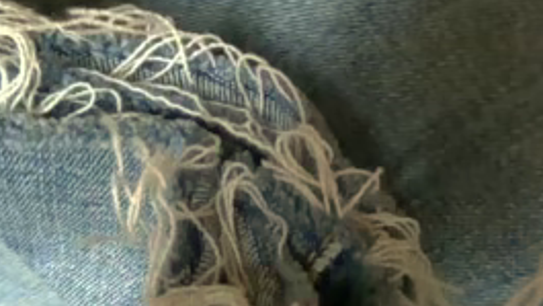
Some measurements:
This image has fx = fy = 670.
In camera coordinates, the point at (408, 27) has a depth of 0.156 m.
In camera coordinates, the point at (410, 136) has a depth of 0.162 m.
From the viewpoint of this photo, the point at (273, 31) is 0.165 m away.
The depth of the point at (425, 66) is 0.158 m.
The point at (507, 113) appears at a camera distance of 0.155 m.
